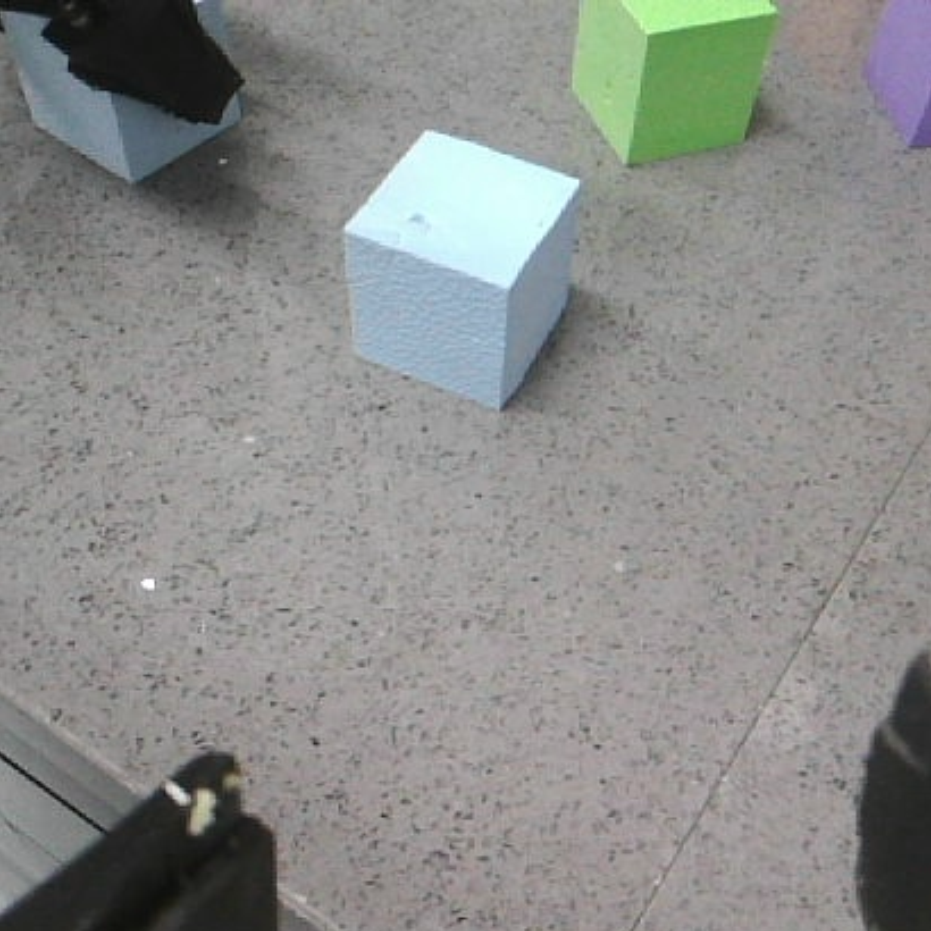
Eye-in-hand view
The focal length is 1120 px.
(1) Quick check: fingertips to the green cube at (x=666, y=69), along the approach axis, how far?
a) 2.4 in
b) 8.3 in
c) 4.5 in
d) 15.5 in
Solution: d) 15.5 in
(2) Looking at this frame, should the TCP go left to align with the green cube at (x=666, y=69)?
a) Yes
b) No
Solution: b) No
